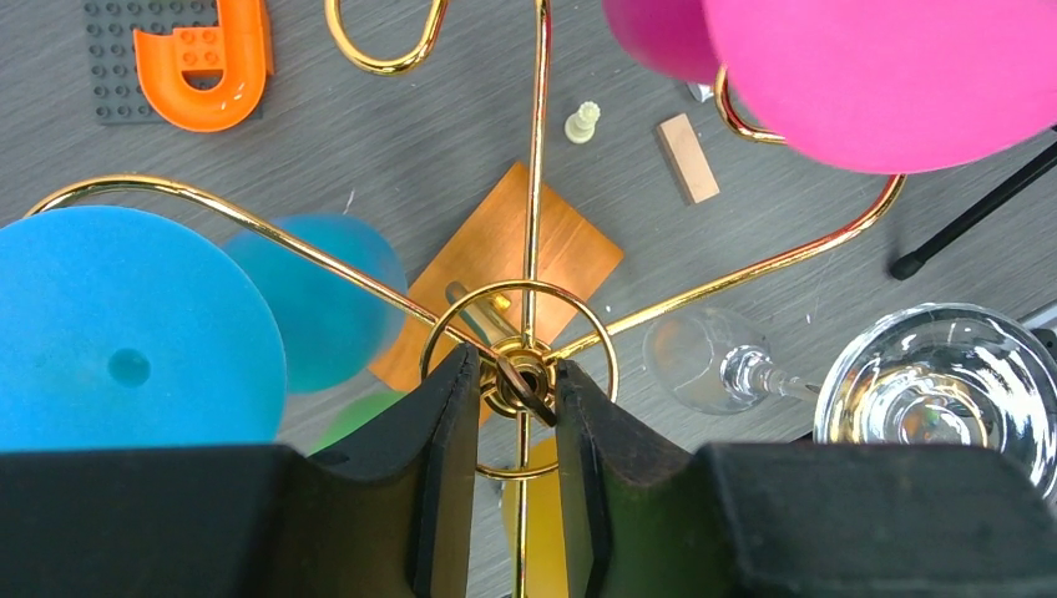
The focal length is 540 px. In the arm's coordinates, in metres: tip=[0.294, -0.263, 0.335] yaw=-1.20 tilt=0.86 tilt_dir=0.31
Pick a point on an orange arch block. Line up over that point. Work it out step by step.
Orange arch block: pixel (226, 50)
Where the gripper would land: (516, 366)
Offset right in the picture ~ -0.212 m
Offset up in the picture ~ 0.209 m
Picture right, in the arm's axes = (cos(yaw), sin(yaw)) = (cos(-1.20), sin(-1.20)) = (0.362, -0.932)
Picture up, in the arm's axes = (-sin(yaw), cos(yaw)) = (0.932, 0.362)
Move = offset right * picture right + offset up * picture up = -0.212 * (0.362, -0.932) + 0.209 * (0.932, 0.362) = (0.118, 0.273) m
Target = tip + move = (0.294, -0.263) + (0.118, 0.273) = (0.412, 0.010) m
Distance to move = sqrt(0.118**2 + 0.273**2) = 0.297 m
Already lined up (within 0.02 m)? 0.297 >= 0.02, so no
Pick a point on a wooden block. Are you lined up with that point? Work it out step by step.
Wooden block: pixel (688, 161)
Where the gripper would land: (516, 366)
Offset right in the picture ~ 0.165 m
Offset up in the picture ~ 0.133 m
Picture right, in the arm's axes = (cos(yaw), sin(yaw)) = (cos(-1.20), sin(-1.20)) = (0.362, -0.932)
Picture up, in the arm's axes = (-sin(yaw), cos(yaw)) = (0.932, 0.362)
Move = offset right * picture right + offset up * picture up = 0.165 * (0.362, -0.932) + 0.133 * (0.932, 0.362) = (0.184, -0.106) m
Target = tip + move = (0.294, -0.263) + (0.184, -0.106) = (0.478, -0.369) m
Distance to move = sqrt(0.184**2 + (-0.106)**2) = 0.212 m
Lined up (within 0.02 m)? 0.212 >= 0.02, so no
